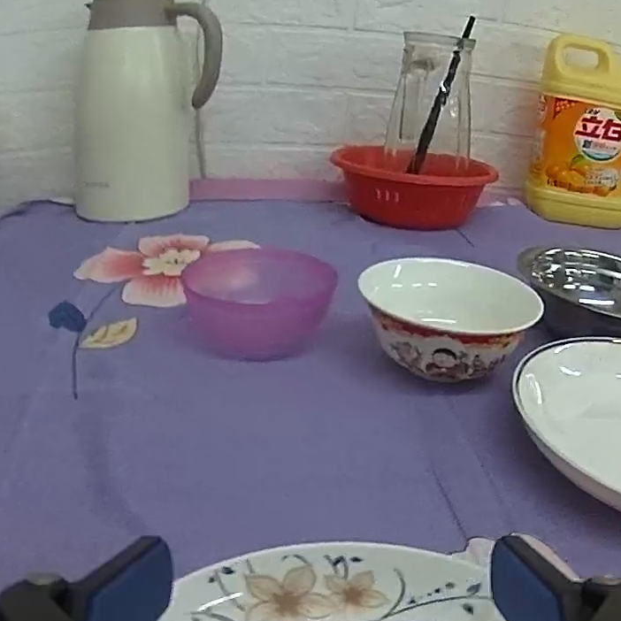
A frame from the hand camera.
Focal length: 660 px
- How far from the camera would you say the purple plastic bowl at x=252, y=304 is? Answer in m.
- The camera is 0.38 meters from the purple plastic bowl at x=252, y=304.
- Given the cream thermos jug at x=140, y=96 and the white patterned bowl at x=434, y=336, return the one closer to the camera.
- The white patterned bowl is closest.
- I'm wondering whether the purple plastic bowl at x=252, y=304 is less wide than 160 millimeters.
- Yes.
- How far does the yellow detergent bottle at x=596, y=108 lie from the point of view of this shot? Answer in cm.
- Estimated at 71 centimeters.
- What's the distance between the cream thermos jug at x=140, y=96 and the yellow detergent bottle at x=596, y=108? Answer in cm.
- About 52 centimeters, straight-line.
